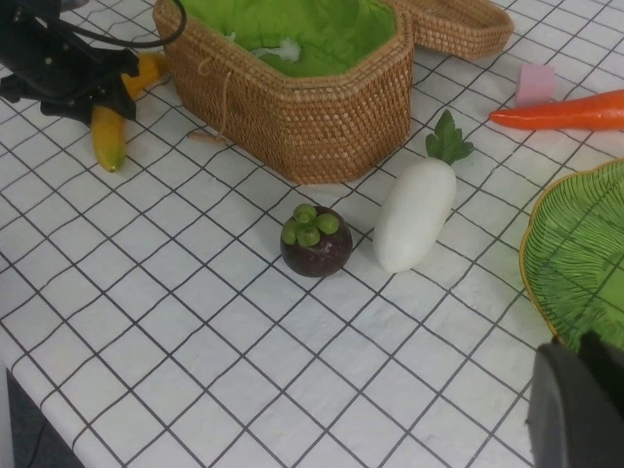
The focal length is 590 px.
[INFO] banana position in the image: column 106, row 136
